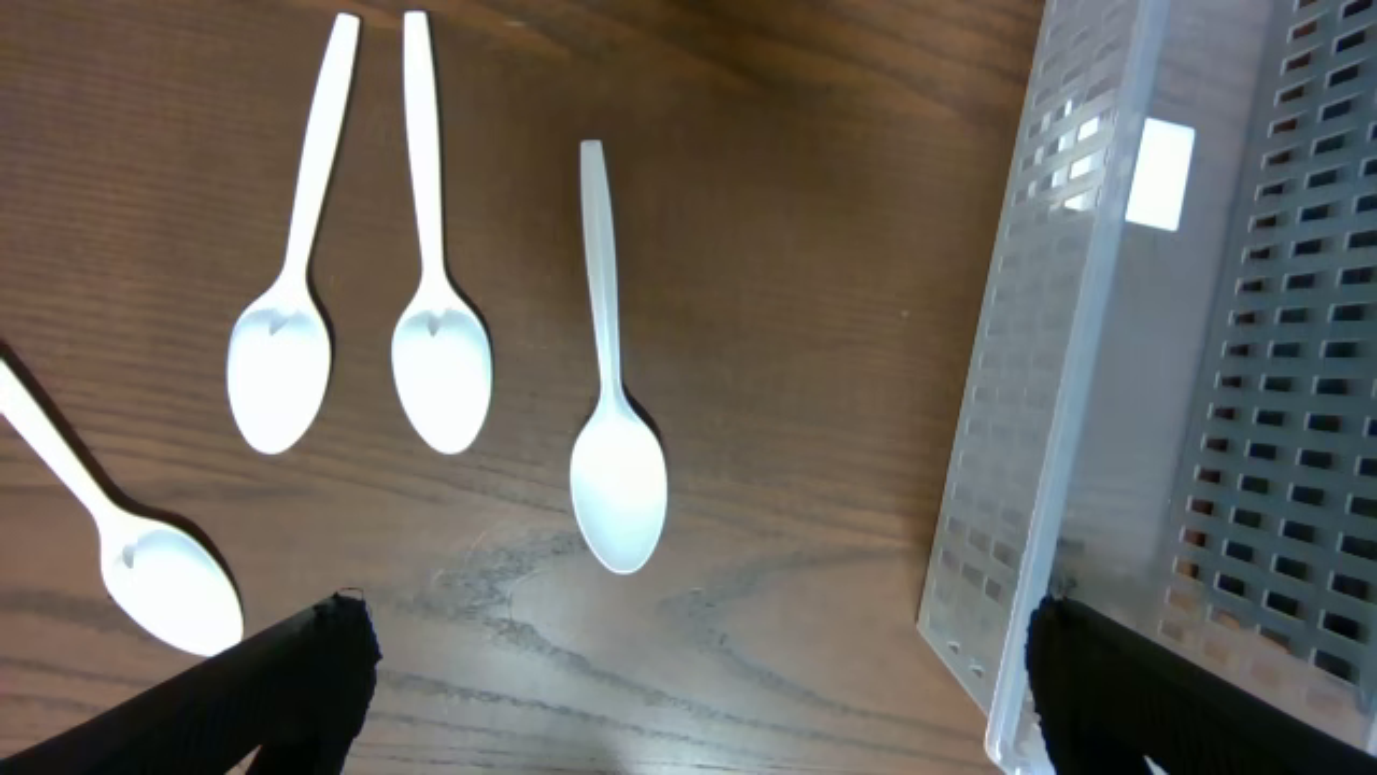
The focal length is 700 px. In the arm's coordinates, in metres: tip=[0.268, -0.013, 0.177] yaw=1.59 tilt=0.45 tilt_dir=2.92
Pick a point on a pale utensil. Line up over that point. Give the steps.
Pale utensil: pixel (618, 481)
Going straight down, the gripper lands at: (637, 464)
Offset right in the picture: about -0.007 m
Offset up in the picture: about -0.008 m
Picture right, in the arm's axes = (cos(yaw), sin(yaw)) = (cos(1.59), sin(1.59)) = (-0.019, 1.000)
Picture up, in the arm's axes = (-sin(yaw), cos(yaw)) = (-1.000, -0.019)
Move = offset right * picture right + offset up * picture up = -0.007 * (-0.019, 1.000) + (-0.008) * (-1.000, -0.019) = (0.008, -0.007) m
New position = tip + move = (0.268, -0.013) + (0.008, -0.007) = (0.276, -0.020) m
Distance to move = sqrt(0.008^2 + (-0.007)^2) = 0.011 m
Lined up before moving (within 0.02 m)? 0.011 < 0.02, so yes
